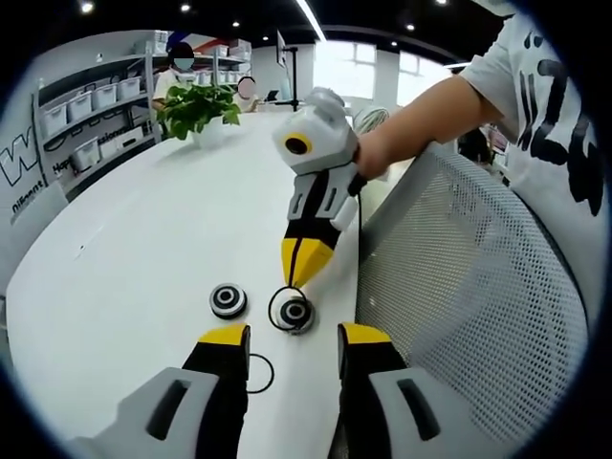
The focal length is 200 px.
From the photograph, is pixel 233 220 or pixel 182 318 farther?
pixel 233 220

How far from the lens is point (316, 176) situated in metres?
0.22

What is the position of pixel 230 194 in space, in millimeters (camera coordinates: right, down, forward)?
(-156, -86, 417)

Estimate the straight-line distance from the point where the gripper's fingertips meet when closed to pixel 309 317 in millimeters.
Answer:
85

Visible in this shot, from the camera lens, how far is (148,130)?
1849 millimetres

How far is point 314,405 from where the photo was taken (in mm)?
137

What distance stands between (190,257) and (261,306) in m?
0.14

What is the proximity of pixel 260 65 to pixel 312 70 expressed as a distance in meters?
1.32

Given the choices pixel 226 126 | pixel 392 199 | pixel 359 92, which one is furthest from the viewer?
pixel 359 92

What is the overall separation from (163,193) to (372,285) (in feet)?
1.73

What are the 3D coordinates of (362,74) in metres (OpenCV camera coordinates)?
(1.493, -3.986, 3.731)

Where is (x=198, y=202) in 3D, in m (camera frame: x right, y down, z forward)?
(-0.227, -0.069, 0.397)

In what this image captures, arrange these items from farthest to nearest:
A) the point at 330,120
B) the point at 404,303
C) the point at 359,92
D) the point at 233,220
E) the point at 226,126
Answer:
the point at 359,92
the point at 226,126
the point at 233,220
the point at 404,303
the point at 330,120

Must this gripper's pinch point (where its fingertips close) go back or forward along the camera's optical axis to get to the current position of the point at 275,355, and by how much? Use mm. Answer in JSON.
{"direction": "forward", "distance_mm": 63}

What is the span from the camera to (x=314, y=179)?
0.22 meters

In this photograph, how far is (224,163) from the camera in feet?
1.87

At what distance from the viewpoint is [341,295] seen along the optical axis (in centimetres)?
23.7

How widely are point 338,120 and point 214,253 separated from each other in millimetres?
244

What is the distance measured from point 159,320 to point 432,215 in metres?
0.36

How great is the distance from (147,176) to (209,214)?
45.8cm

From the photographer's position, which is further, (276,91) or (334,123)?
(276,91)

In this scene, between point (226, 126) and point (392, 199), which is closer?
point (392, 199)

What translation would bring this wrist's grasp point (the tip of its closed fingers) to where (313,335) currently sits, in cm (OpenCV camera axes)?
(0.7, 4.9, 8.1)

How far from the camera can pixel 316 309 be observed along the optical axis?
0.22 m

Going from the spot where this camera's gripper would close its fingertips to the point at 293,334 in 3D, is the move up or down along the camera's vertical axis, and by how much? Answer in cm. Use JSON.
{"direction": "down", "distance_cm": 4.7}

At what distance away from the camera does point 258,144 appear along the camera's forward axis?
2.345 feet

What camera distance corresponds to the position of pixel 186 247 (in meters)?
0.29
